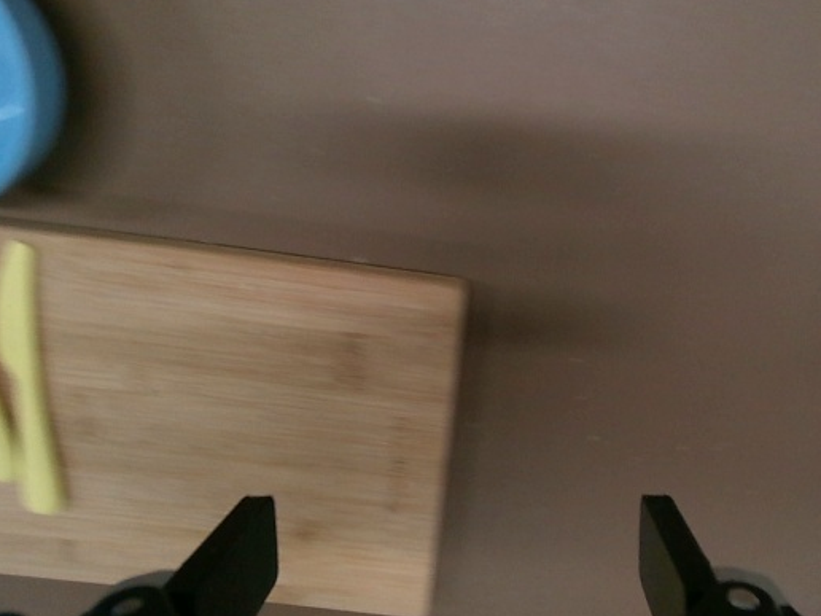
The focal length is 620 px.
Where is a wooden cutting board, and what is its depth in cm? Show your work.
Pixel: (218, 376)
Opposite edges: (52, 404), (447, 446)
Apparent span = √((447 - 52)² + (446 - 404)²) = 397 px
Real span ≈ 23.2 cm
Distance = focal length × real span / apparent span = 620 × 23.2 / 397 = 36.2 cm
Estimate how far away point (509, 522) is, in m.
0.398
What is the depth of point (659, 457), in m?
0.381
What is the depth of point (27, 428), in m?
0.356
